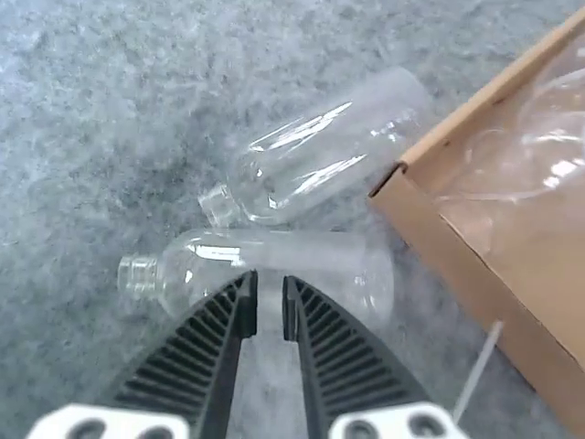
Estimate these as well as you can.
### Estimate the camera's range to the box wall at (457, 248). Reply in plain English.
Roughly 17.1 cm.

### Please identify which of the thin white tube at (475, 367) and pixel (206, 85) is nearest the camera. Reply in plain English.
The thin white tube at (475, 367) is closest.

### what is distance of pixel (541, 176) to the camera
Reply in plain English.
About 23.4 cm from the camera.

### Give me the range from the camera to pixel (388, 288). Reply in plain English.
Somewhere near 20.7 cm.

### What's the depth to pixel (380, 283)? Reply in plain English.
I'd estimate 20.7 cm.

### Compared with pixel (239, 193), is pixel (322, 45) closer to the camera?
no

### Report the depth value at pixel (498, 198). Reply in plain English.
The camera is 22.8 cm from pixel (498, 198).

